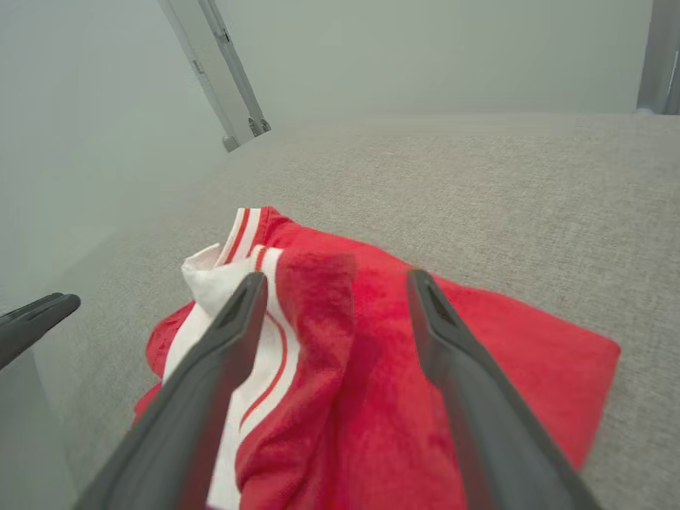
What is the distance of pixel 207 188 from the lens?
0.457m

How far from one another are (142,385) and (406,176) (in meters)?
0.266

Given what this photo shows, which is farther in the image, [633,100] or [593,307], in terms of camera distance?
[633,100]

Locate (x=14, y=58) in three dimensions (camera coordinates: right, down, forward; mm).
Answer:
(-496, -301, 488)

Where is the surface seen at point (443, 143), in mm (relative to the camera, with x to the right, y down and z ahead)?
(101, -109, 347)

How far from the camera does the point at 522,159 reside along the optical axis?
281 mm

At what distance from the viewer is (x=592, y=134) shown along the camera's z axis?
11.25 inches

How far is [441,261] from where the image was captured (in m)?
0.222

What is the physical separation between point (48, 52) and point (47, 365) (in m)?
0.522

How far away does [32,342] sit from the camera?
0.625 feet

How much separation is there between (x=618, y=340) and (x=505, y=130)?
0.240m

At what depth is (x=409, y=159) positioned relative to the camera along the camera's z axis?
1.112 feet

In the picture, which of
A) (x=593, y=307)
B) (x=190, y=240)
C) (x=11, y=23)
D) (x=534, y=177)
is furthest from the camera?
(x=11, y=23)

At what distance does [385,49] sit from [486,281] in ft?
2.292

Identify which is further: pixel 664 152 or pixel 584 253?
pixel 664 152

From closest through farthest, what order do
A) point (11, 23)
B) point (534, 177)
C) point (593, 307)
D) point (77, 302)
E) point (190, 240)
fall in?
point (593, 307) < point (77, 302) < point (534, 177) < point (190, 240) < point (11, 23)

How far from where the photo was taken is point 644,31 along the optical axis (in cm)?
48.4

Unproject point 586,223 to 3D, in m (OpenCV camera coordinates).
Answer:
(0.143, -0.018, 0.208)

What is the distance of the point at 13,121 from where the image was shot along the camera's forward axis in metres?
0.497

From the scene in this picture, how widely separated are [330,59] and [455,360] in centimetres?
90.7

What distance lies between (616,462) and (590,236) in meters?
0.121

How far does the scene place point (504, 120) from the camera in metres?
0.354

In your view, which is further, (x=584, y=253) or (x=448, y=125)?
(x=448, y=125)
